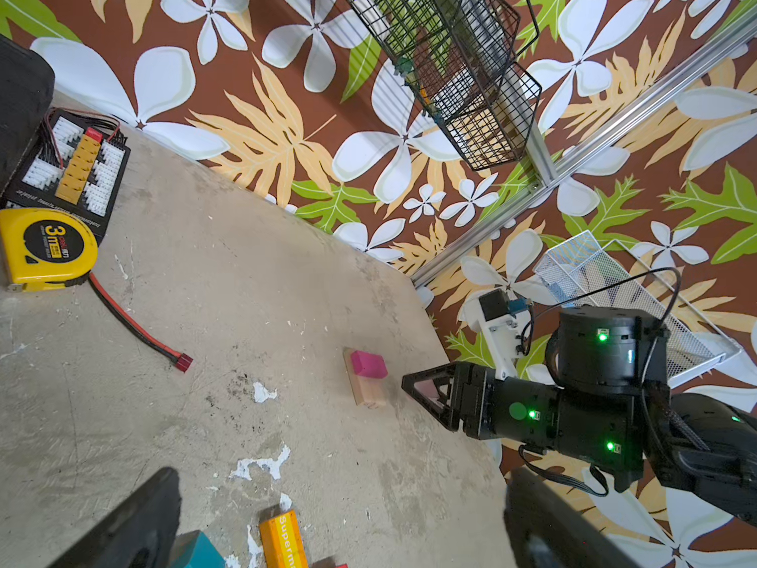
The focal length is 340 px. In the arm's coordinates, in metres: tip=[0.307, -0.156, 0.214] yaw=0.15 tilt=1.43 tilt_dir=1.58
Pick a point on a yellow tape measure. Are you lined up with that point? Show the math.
Yellow tape measure: pixel (49, 243)
Spot straight below the gripper: below the picture
Error right in the picture: about -0.136 m
Error up in the picture: about 0.179 m
Picture right, in the arm's axes = (cos(yaw), sin(yaw)) = (cos(0.15), sin(0.15)) = (0.989, 0.149)
Picture up, in the arm's axes = (-sin(yaw), cos(yaw)) = (-0.149, 0.989)
Move = error right * picture right + error up * picture up = -0.136 * (0.989, 0.149) + 0.179 * (-0.149, 0.989) = (-0.161, 0.157) m
New position = tip + move = (0.307, -0.156) + (-0.161, 0.157) = (0.146, 0.001) m
Length of the move = sqrt((-0.161)^2 + 0.157^2) = 0.225 m
Lined up (within 0.02 m)? 0.225 >= 0.02, so no
